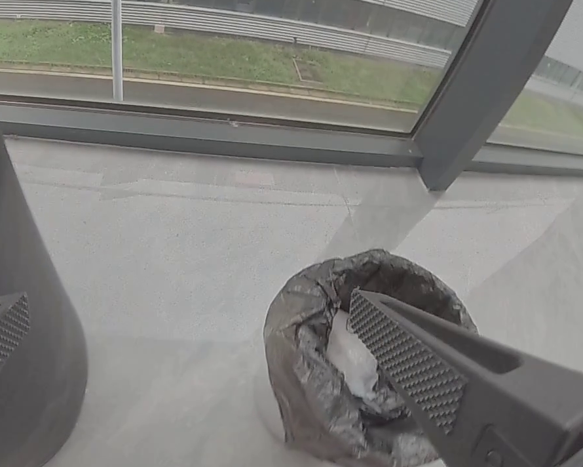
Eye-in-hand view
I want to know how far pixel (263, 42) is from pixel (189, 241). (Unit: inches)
Estimated: 16.6 inches.
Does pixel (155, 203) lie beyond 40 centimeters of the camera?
yep
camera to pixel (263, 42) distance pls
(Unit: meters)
That's 0.617 meters.
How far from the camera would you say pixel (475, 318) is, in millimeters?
Around 736 millimeters.
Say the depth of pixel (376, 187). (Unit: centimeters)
84.5 centimeters from the camera.
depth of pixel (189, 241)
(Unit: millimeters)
Maybe 602 millimeters.
